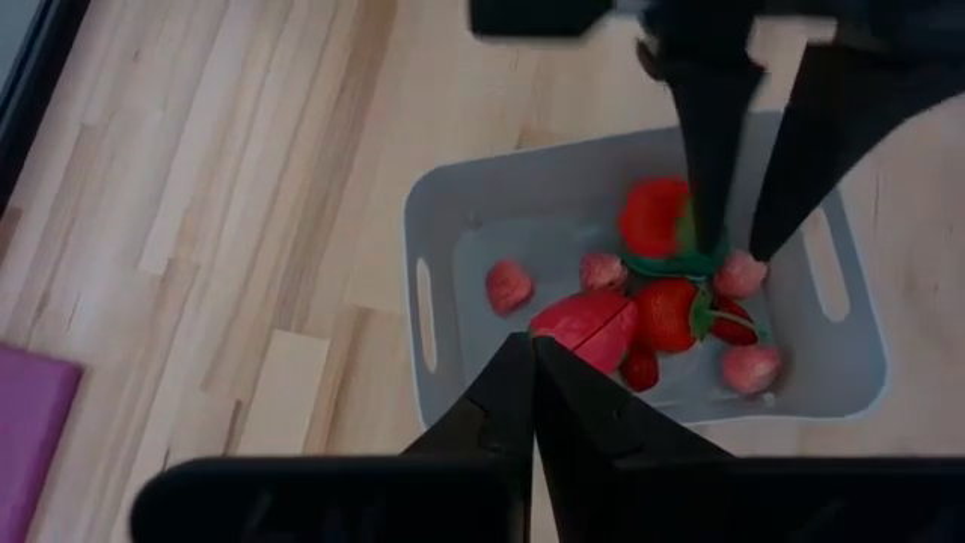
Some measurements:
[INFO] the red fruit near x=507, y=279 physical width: 2.7 centimeters
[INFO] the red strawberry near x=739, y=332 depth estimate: 26.0 centimeters
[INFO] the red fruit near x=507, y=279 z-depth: 29.0 centimeters
